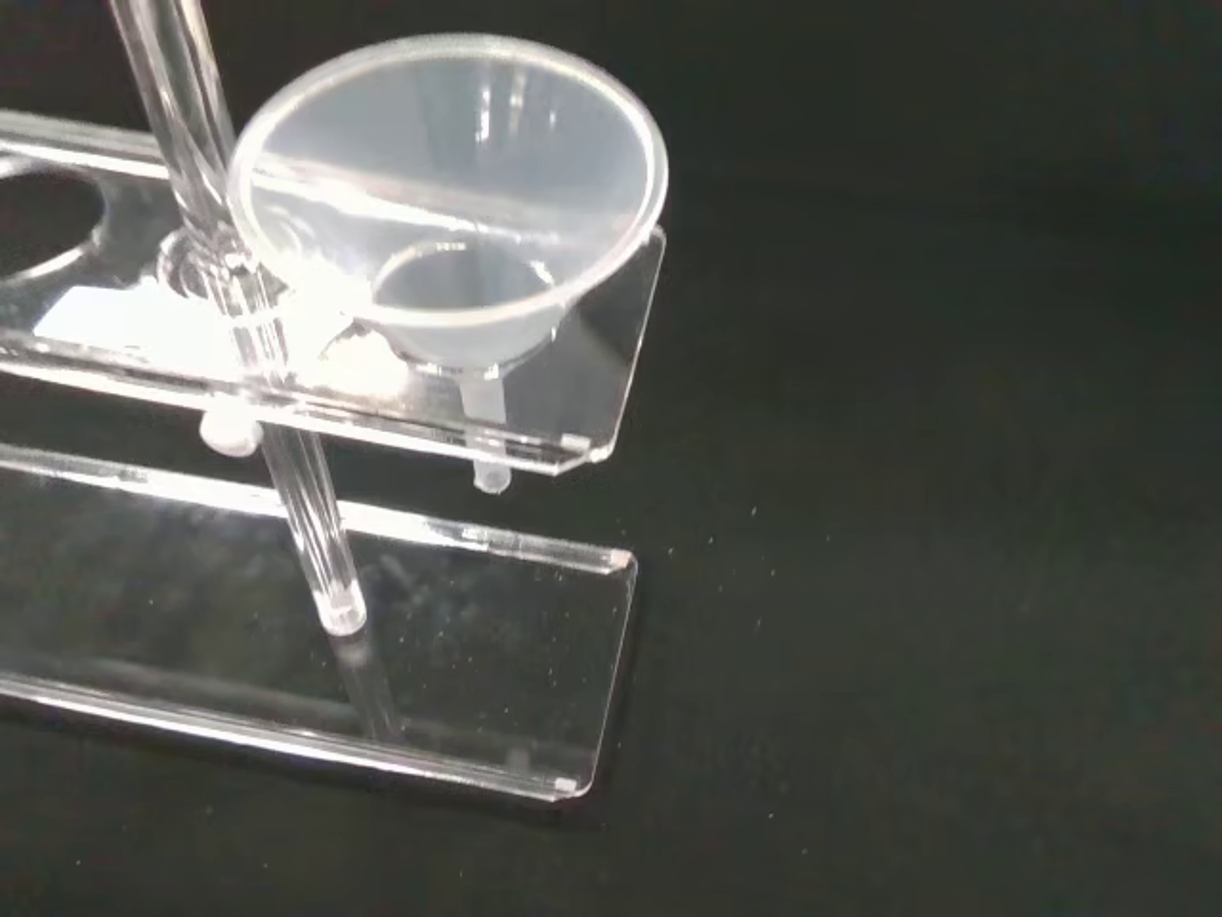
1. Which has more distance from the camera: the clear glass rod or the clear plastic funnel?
The clear plastic funnel
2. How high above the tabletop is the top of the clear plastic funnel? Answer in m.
0.220 metres
